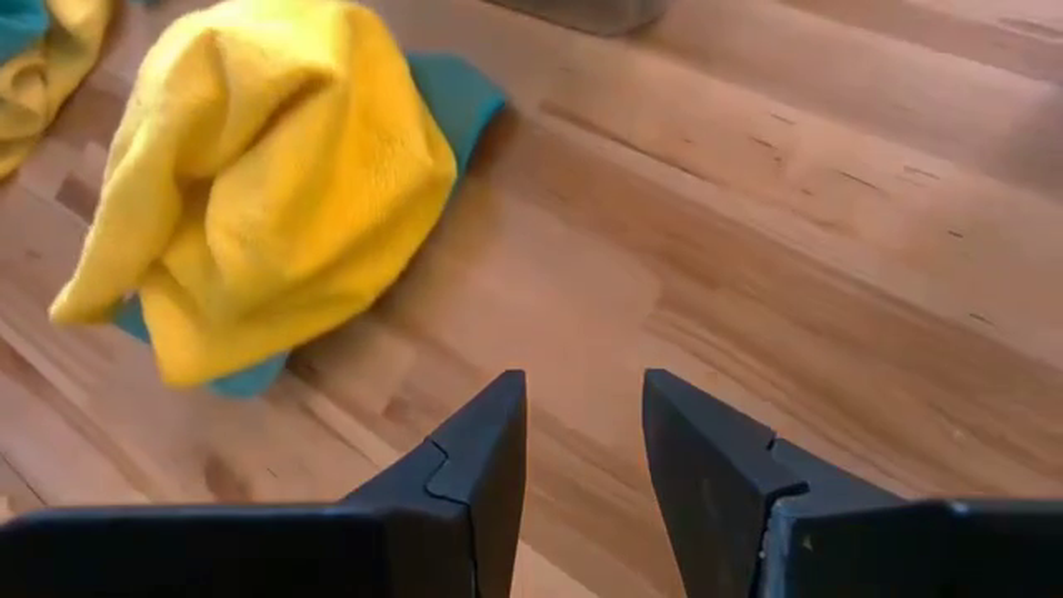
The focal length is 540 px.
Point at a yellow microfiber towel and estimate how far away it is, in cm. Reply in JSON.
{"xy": [283, 171], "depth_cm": 20.1}
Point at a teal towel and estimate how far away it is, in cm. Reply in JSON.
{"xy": [462, 97], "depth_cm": 25.8}
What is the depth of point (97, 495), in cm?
29.3
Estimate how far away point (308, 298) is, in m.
0.229
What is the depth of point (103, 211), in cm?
22.4
